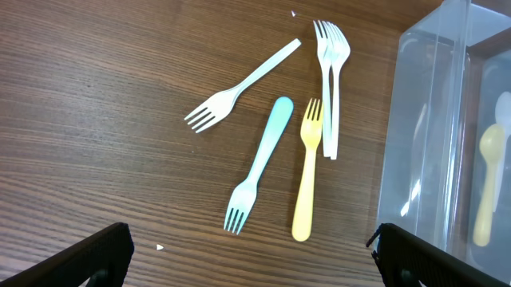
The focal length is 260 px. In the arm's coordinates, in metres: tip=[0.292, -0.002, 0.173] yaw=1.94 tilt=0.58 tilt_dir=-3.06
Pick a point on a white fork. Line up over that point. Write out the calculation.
White fork: at (213, 110)
Going straight down, the gripper lands at: (223, 192)
Error right in the picture ~ -0.012 m
Error up in the picture ~ 0.087 m
Picture right, in the arm's axes = (cos(yaw), sin(yaw)) = (cos(1.94), sin(1.94)) = (-0.361, 0.933)
Picture up, in the arm's axes = (-sin(yaw), cos(yaw)) = (-0.933, -0.361)
Move = error right * picture right + error up * picture up = -0.012 * (-0.361, 0.933) + 0.087 * (-0.933, -0.361) = (-0.077, -0.043) m
Goal = tip + move = (0.292, -0.002) + (-0.077, -0.043) = (0.215, -0.045) m
Length of the move = sqrt((-0.077)**2 + (-0.043)**2) = 0.088 m
Lined up to begin with (within 0.02 m)? 0.088 >= 0.02, so no
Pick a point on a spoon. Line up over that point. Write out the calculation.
Spoon: at (492, 139)
Going straight down, the gripper lands at: (223, 192)
Error right in the picture ~ 0.362 m
Error up in the picture ~ 0.069 m
Picture right, in the arm's axes = (cos(yaw), sin(yaw)) = (cos(1.94), sin(1.94)) = (-0.361, 0.933)
Picture up, in the arm's axes = (-sin(yaw), cos(yaw)) = (-0.933, -0.361)
Move = error right * picture right + error up * picture up = 0.362 * (-0.361, 0.933) + 0.069 * (-0.933, -0.361) = (-0.195, 0.313) m
Goal = tip + move = (0.292, -0.002) + (-0.195, 0.313) = (0.097, 0.311) m
Length of the move = sqrt((-0.195)**2 + 0.313**2) = 0.369 m
Lined up to begin with (within 0.02 m)? 0.369 >= 0.02, so no
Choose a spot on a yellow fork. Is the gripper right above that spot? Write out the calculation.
Yellow fork: at (313, 118)
Going straight down, the gripper lands at: (223, 192)
Error right in the picture ~ 0.103 m
Error up in the picture ~ 0.084 m
Picture right, in the arm's axes = (cos(yaw), sin(yaw)) = (cos(1.94), sin(1.94)) = (-0.361, 0.933)
Picture up, in the arm's axes = (-sin(yaw), cos(yaw)) = (-0.933, -0.361)
Move = error right * picture right + error up * picture up = 0.103 * (-0.361, 0.933) + 0.084 * (-0.933, -0.361) = (-0.116, 0.066) m
Goal = tip + move = (0.292, -0.002) + (-0.116, 0.066) = (0.176, 0.064) m
Length of the move = sqrt((-0.116)**2 + 0.066**2) = 0.133 m
Lined up (within 0.02 m)? 0.133 >= 0.02, so no
